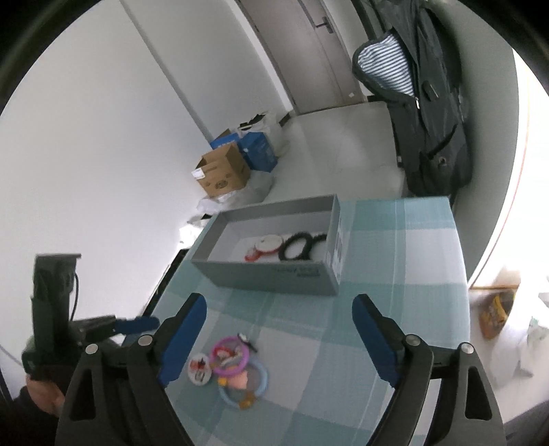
### What distance separates the checked cloth at x=394, y=274 from the camera?
(1) 12.4in (2) 7.8in
2

### How far into the scene is point x=250, y=137, counting from the camera?
(1) 225.9in (2) 50.4in (3) 106.7in
2

### Estimate how far from the lens point x=183, y=403 is.
(1) 7.0in (2) 12.8in
1

### how far away is point x=286, y=70 from the camera in this shot
(1) 72.0in (2) 104.5in
1

### Judging by depth only, is the grey box at x=267, y=274 nearer to the viewer than point x=347, y=238?
(1) No (2) Yes
2

